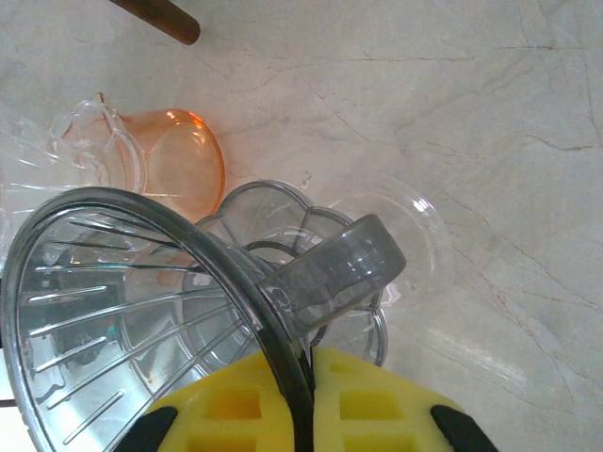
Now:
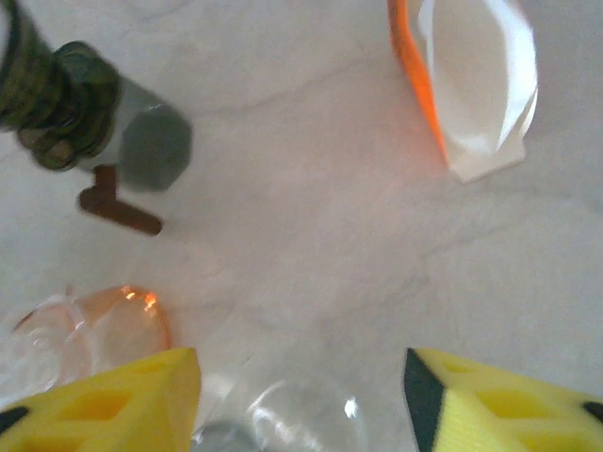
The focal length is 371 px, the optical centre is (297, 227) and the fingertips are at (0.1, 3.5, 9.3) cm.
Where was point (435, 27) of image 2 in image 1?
out of view
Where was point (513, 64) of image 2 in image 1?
out of view
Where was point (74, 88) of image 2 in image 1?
out of view
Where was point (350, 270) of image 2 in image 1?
[437, 51]
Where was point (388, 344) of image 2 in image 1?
[485, 142]
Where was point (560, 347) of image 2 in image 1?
out of view
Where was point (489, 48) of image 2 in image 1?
out of view
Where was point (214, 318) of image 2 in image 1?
[268, 137]
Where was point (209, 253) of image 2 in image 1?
[256, 59]
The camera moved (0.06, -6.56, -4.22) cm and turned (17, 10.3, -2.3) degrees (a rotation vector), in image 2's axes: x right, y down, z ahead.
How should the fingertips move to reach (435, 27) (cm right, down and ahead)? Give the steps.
In image 1: out of view, so can't triangulate
Estimated depth ≈ 20.4 cm
Right of the camera ≈ 7.7 cm
Down from the camera ≈ -11.1 cm
From the fingertips = (right, down, depth) - fingertips = (7.7, -11.1, 20.4) - (0.1, 3.5, 9.3) = (7.6, -14.6, 11.1) cm
Is that point where the fingertips would close? no
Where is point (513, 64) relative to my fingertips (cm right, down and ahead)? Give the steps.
In image 1: out of view, so can't triangulate
Estimated depth ≈ 21.6 cm
Right of the camera ≈ 12.8 cm
Down from the camera ≈ -9.6 cm
From the fingertips = (right, down, depth) - fingertips = (12.8, -9.6, 21.6) - (0.1, 3.5, 9.3) = (12.7, -13.1, 12.3) cm
Is that point where the fingertips would close? no
